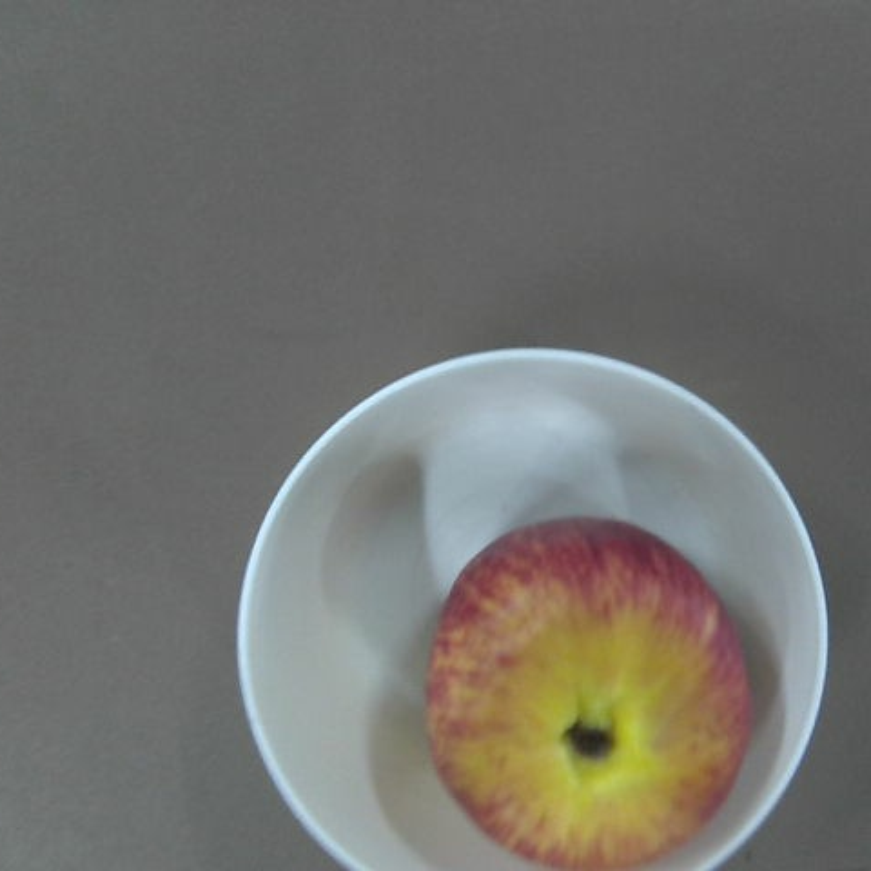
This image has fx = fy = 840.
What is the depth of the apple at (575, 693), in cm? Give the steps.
Actual size: about 6.3 cm
Endpoints: (427, 693), (748, 693)
Size in pixels = 748 - 427 = 321 px
Distance = focal length * actual size / size in pixels = 840 * 6.3 / 321 = 16.5 cm
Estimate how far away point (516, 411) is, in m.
0.213
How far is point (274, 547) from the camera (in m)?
0.171
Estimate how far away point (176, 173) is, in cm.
21.7
